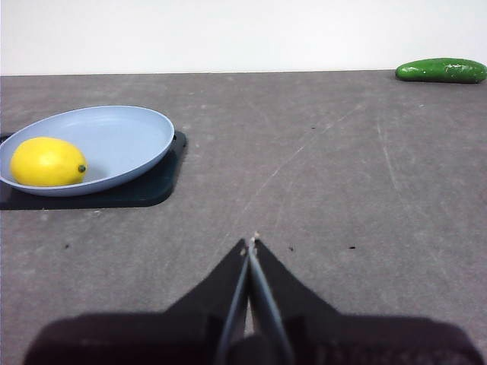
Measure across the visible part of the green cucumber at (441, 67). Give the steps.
Real size ≈ 4.3 cm
Opposite edges: (441, 58), (441, 81)
Size in pixels = 81 − 58 = 23 px
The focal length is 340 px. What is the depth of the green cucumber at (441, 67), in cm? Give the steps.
Distance from the camera = focal length × real size ÷ size in pixels = 340 × 4.3 ÷ 23 = 63.6 cm
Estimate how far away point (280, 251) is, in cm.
29.3
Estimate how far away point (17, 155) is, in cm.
33.1
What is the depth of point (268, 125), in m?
0.503
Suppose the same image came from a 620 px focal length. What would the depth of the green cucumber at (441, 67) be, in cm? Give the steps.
Distance from the camera = focal length × real size ÷ size in pixels = 620 × 4.3 ÷ 23 = 115.9 cm
